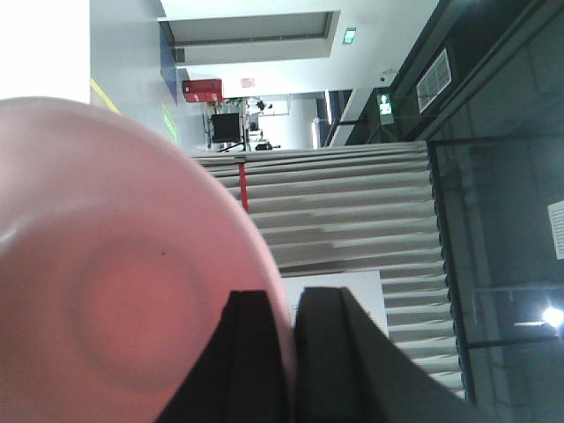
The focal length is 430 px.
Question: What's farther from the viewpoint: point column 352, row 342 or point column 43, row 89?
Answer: Point column 43, row 89.

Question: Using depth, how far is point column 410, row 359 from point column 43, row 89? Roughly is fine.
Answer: 0.56 m.

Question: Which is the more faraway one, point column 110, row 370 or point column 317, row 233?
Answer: Point column 317, row 233.

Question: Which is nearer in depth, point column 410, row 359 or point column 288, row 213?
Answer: Point column 410, row 359.

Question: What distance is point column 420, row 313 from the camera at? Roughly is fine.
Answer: 3.35 m.

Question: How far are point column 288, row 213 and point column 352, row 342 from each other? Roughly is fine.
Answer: 3.58 m.

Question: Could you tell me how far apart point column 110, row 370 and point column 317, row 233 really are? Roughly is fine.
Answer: 3.48 m.

